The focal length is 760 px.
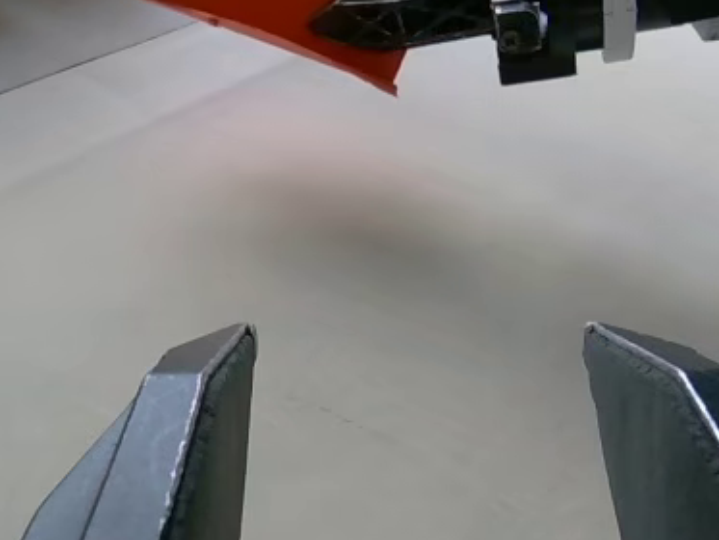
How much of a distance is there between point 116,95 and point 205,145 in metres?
0.055

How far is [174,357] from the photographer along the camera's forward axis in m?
0.083

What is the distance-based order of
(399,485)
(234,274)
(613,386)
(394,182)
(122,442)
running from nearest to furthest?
(122,442) < (613,386) < (399,485) < (234,274) < (394,182)

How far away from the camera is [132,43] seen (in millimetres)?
384

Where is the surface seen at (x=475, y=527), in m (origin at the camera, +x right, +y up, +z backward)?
(0.032, -0.070, -0.204)

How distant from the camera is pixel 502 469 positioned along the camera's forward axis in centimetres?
22.2

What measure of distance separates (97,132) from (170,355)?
0.855 feet

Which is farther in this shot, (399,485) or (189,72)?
(189,72)

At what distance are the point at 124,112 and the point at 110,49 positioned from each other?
2.33 inches

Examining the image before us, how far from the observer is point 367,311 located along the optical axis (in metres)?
0.266

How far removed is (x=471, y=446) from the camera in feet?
0.747

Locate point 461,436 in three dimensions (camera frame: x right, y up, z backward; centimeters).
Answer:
(3.1, -5.1, -23.0)

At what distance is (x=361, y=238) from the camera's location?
0.968 ft

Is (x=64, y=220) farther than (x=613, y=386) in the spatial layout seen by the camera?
Yes

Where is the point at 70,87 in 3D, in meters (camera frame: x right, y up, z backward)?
(-0.130, 0.082, -0.345)

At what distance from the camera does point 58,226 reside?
10.67 inches

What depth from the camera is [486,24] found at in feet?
0.872

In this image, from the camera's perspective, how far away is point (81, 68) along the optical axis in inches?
14.15

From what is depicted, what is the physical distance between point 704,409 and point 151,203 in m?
0.248

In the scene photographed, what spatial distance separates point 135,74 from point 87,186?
0.095 meters

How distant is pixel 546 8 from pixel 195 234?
145 millimetres

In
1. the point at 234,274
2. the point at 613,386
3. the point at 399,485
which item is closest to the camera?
the point at 613,386

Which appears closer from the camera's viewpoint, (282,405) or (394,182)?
(282,405)
